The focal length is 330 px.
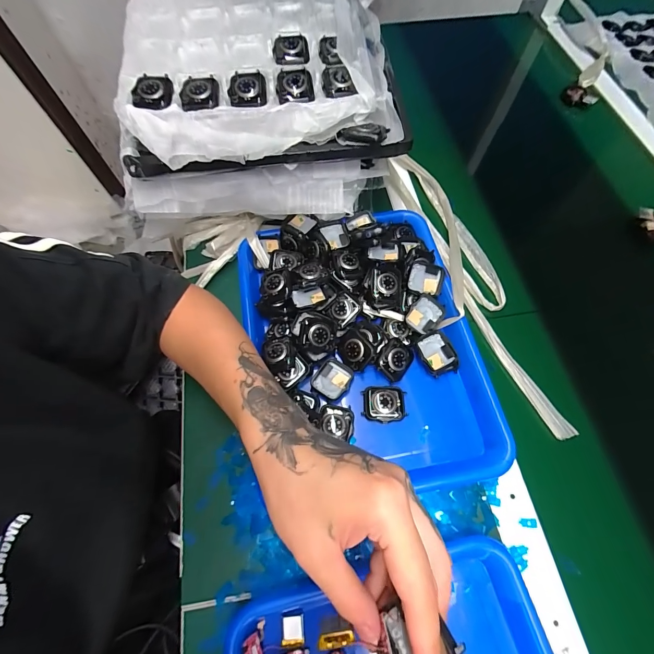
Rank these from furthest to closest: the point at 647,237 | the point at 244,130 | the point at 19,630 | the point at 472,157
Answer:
the point at 472,157, the point at 647,237, the point at 244,130, the point at 19,630

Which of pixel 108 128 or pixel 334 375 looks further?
pixel 108 128

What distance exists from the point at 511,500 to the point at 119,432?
0.381 metres

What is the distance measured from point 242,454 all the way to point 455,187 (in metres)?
1.127

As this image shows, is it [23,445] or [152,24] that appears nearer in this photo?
[23,445]

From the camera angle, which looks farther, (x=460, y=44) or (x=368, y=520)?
(x=460, y=44)

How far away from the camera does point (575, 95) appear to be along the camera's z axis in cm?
56.5

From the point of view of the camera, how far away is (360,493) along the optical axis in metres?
0.169

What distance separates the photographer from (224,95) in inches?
13.65

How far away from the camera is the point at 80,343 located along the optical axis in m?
0.261

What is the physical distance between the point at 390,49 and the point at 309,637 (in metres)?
1.022

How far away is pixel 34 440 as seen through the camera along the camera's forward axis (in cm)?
23.3

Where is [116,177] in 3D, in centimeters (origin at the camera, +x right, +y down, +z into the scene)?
(-84.3, -60.0, 131.1)

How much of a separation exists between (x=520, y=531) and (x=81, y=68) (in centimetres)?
177.9

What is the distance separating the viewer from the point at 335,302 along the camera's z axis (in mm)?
387

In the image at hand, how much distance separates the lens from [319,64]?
35.2cm

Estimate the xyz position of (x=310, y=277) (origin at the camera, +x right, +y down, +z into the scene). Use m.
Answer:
(-0.020, -0.058, 0.384)

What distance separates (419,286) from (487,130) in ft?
2.667

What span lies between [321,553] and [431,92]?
101.3cm

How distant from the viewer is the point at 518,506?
320mm

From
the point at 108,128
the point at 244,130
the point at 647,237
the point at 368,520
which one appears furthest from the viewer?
the point at 108,128

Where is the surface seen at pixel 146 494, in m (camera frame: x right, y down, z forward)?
(-0.184, 0.171, 0.335)

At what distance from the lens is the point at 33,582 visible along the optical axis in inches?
8.67
